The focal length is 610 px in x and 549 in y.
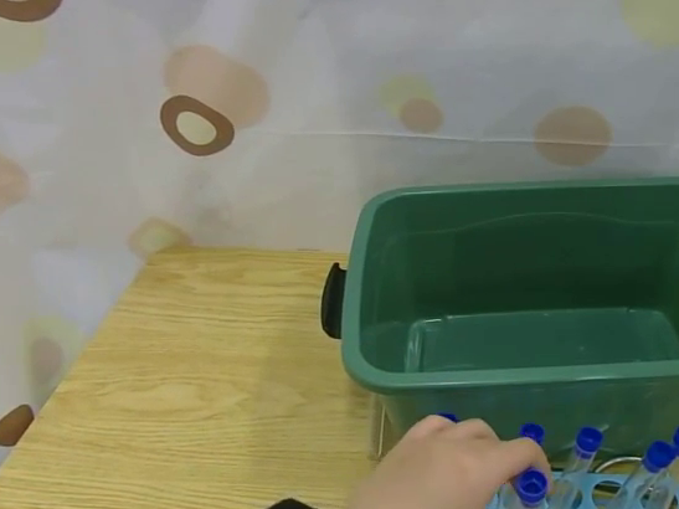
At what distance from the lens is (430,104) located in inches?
23.04

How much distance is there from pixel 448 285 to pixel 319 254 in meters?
0.20

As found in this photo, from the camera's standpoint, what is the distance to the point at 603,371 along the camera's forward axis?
14.68 inches

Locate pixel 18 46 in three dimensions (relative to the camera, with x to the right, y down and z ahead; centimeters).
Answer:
(-24.2, -18.0, 54.9)

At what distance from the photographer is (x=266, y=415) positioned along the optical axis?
23.98 inches

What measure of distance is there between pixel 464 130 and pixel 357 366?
0.998 feet

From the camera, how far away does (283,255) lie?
783mm

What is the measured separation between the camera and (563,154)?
0.59 metres

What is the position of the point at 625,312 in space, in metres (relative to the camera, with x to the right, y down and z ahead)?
(0.303, 0.069, 0.612)

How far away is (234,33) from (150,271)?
344 millimetres

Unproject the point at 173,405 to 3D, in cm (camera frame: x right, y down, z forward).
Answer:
(-15.3, 16.0, 63.9)

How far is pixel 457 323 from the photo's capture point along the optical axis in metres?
0.65

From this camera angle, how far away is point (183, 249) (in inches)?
31.95

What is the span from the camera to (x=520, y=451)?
298 millimetres

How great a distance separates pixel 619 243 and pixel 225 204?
1.437 feet

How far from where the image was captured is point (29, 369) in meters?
0.69
